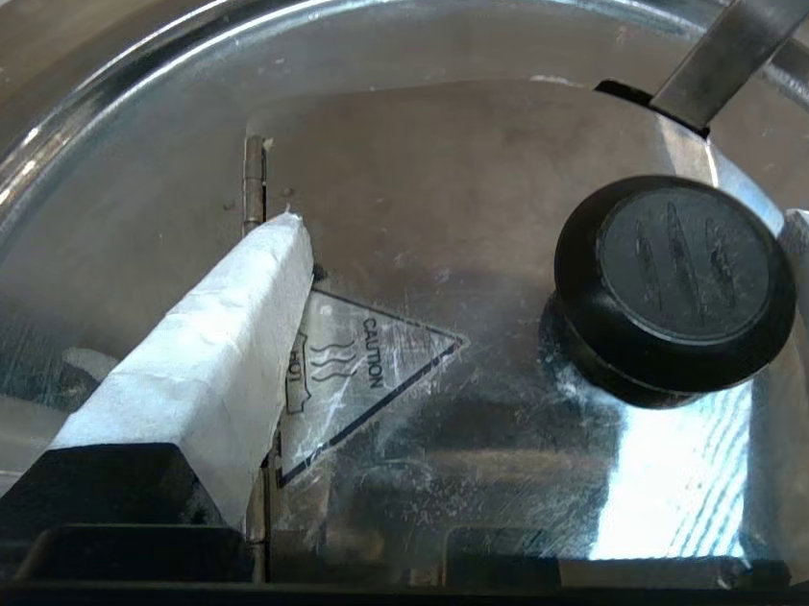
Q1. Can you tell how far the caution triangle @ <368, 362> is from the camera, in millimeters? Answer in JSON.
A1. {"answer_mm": 125}

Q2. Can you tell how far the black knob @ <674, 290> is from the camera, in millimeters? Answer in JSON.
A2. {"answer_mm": 107}

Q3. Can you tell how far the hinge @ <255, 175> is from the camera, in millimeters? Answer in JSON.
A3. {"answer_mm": 144}

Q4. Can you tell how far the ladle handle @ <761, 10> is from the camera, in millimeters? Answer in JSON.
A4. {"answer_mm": 140}

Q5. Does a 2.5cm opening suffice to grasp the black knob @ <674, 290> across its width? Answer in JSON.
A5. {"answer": false}

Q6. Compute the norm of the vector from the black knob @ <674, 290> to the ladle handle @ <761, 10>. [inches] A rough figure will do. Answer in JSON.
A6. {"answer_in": 3}

